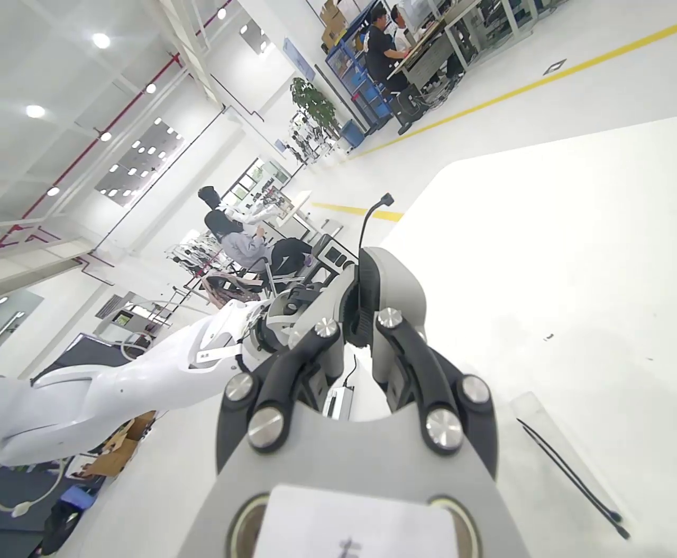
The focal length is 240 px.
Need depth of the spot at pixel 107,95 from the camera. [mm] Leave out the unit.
4452
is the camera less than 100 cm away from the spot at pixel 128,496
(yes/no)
No.
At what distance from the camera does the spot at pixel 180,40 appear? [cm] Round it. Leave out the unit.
439
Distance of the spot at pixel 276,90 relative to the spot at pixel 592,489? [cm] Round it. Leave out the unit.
692
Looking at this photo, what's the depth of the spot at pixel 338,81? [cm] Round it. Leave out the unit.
443
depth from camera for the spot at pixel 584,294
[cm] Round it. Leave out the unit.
29
